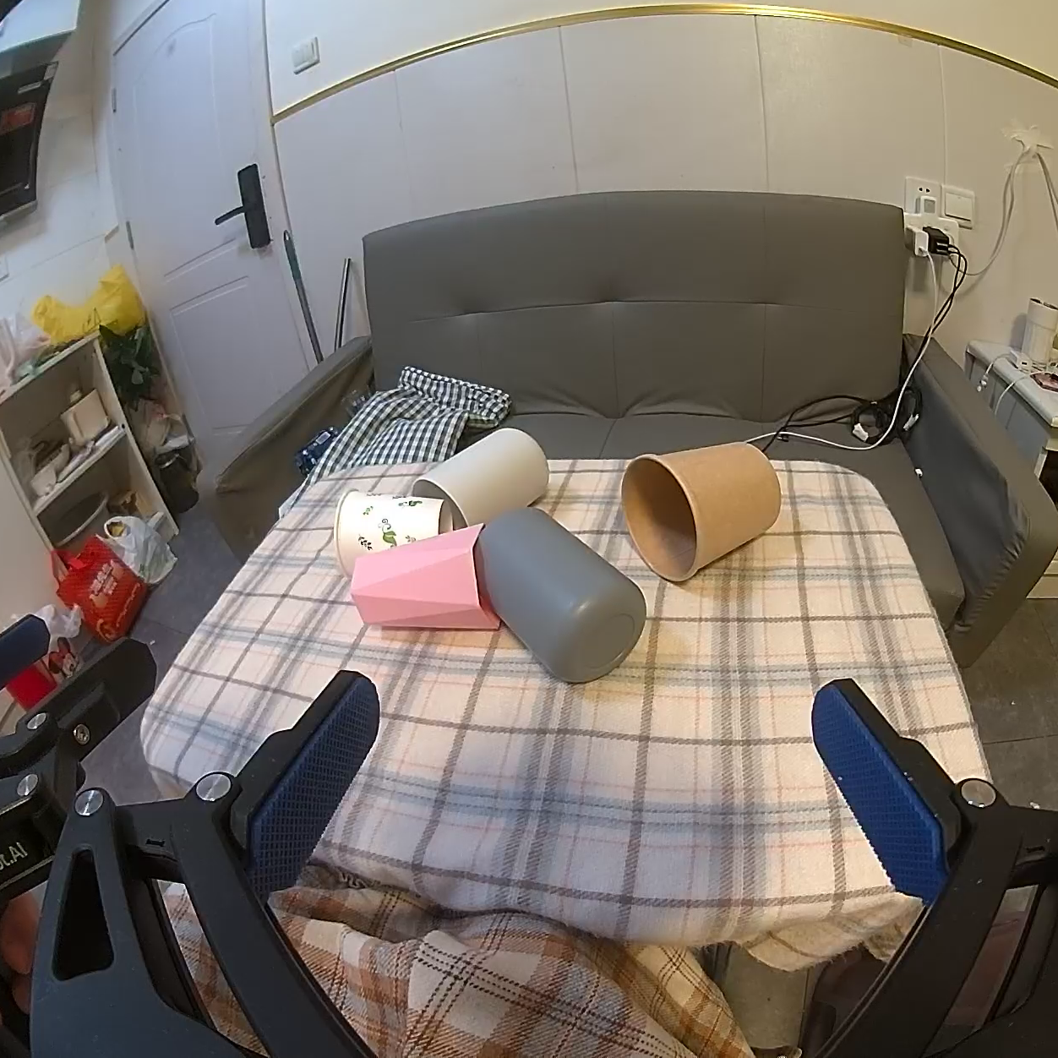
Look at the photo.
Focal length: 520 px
1. If I'm looking into the lens and want the white leaf-print cup at 384,524 moved next to the brown paper cup at 700,509, do I move it to my left or right?
Left.
2. Someone sharing the camera's viewpoint is told to glance toward the brown paper cup at 700,509. With 12 o'clock straight ahead, should they glance nearer 9 o'clock or 3 o'clock?
3 o'clock.
